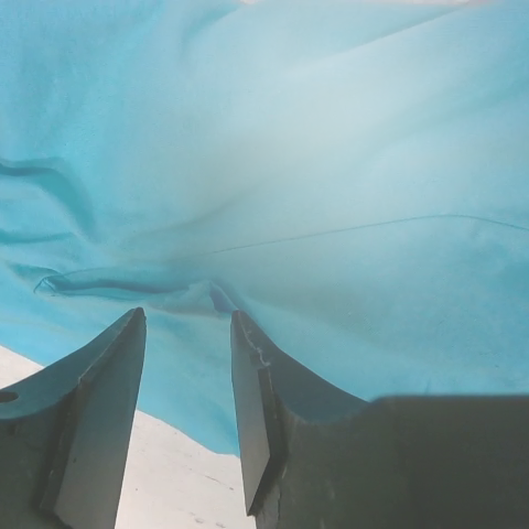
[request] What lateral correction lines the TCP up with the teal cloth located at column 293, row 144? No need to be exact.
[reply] 3 cm to the right
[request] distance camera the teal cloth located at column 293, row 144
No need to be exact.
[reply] 14 cm
